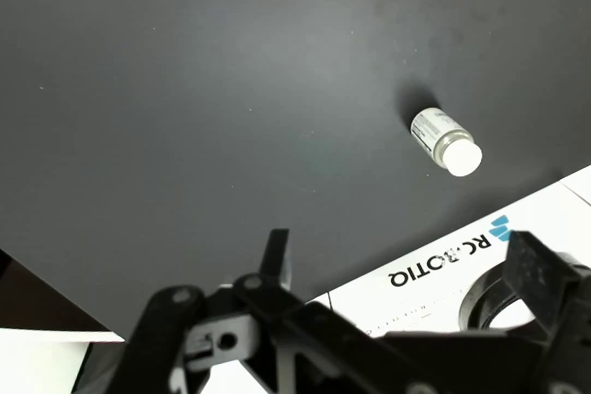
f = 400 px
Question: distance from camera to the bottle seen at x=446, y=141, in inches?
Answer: Its depth is about 18.1 in.

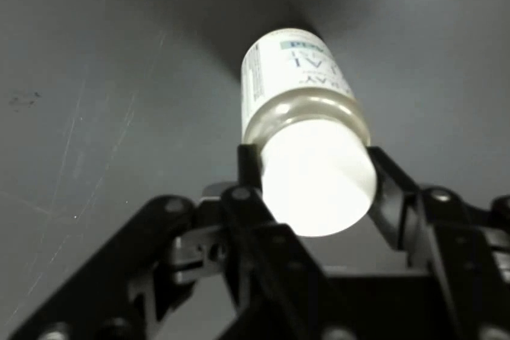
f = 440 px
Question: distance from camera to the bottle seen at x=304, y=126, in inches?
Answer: Its depth is about 5.8 in.

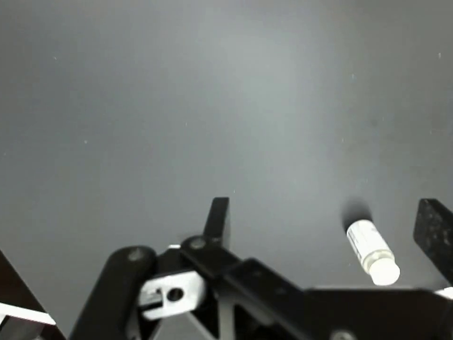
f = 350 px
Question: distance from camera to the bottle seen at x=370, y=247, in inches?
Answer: Its depth is about 21.2 in.

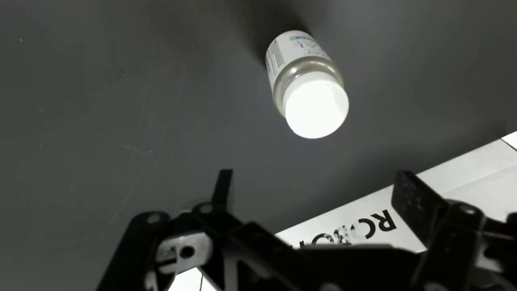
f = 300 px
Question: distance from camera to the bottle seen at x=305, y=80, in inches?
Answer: Its depth is about 7.2 in.

